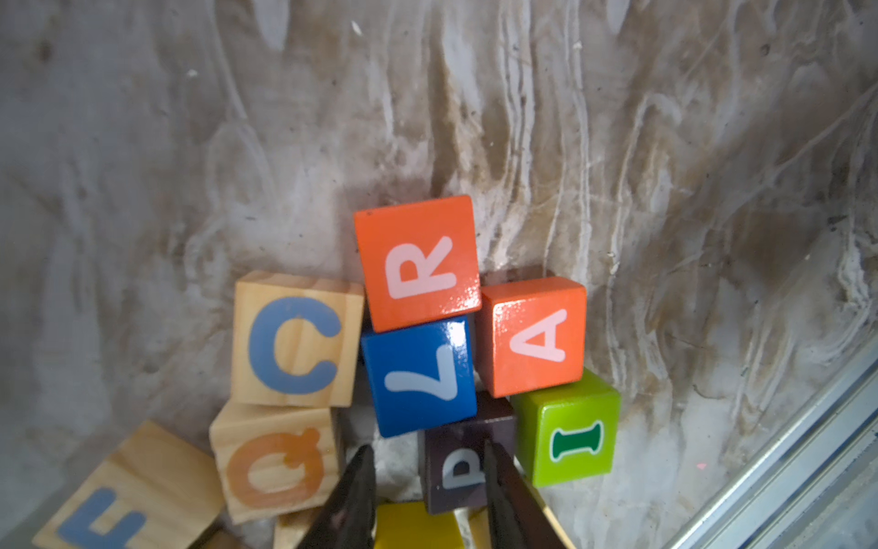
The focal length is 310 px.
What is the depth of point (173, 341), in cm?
8.5
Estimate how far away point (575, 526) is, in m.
0.134
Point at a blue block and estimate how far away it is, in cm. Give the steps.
Position in the image: (419, 359)
Opposite edges: (370, 386), (473, 368)
Apparent size = √((473 − 370)² + (386 − 368)²) = 105 px
True size ≈ 2.9 cm
Distance = focal length × true size / apparent size = 310 × 2.9 / 105 = 8.6 cm
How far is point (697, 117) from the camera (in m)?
0.102
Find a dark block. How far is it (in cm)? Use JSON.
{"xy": [452, 443], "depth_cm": 9.3}
